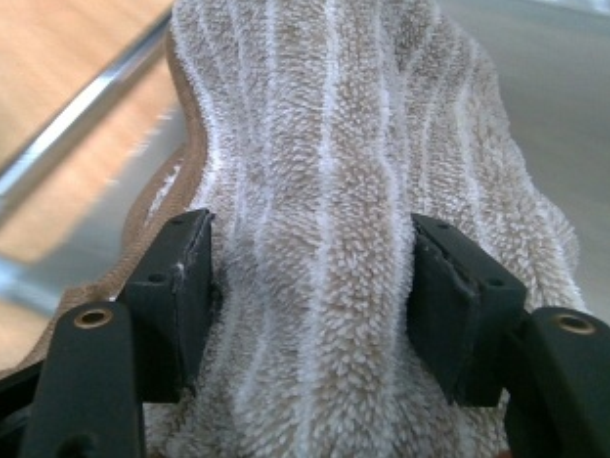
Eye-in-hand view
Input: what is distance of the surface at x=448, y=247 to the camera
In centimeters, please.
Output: 8.4 centimeters
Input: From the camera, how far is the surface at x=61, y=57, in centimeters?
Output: 17.8 centimeters
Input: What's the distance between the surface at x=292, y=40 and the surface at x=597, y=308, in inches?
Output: 4.7 inches
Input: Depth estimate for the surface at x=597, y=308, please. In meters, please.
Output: 0.135 meters
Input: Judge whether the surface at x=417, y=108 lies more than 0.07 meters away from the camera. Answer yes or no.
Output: Yes
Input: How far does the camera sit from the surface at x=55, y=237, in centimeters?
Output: 12.7 centimeters
